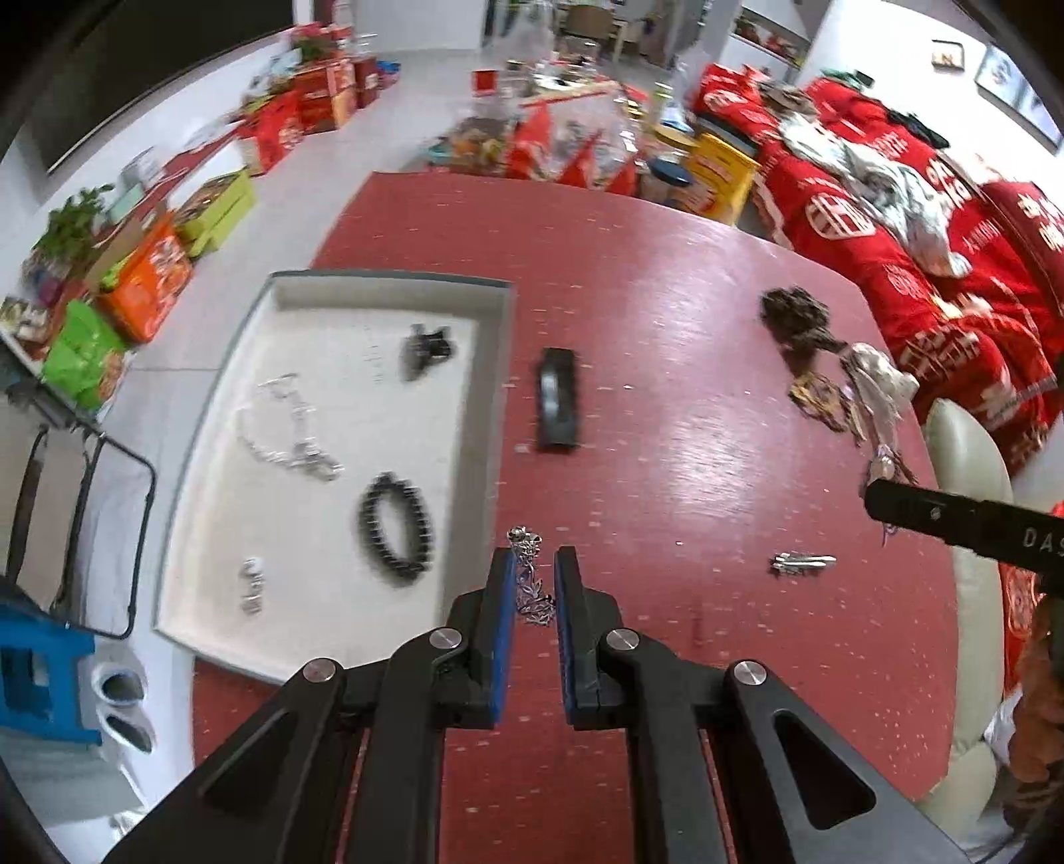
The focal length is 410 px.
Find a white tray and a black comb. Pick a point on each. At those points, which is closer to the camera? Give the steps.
White tray: at (200, 532), depth ≈ 20.8 cm
Black comb: at (559, 399), depth ≈ 29.0 cm
Depths: 20.8 < 29.0
Answer: white tray
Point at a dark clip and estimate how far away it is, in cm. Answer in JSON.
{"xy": [426, 349], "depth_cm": 27.7}
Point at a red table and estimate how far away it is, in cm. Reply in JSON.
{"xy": [665, 319], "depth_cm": 35.2}
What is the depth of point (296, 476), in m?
0.238
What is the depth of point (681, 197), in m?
0.664
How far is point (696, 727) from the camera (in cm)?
4.9
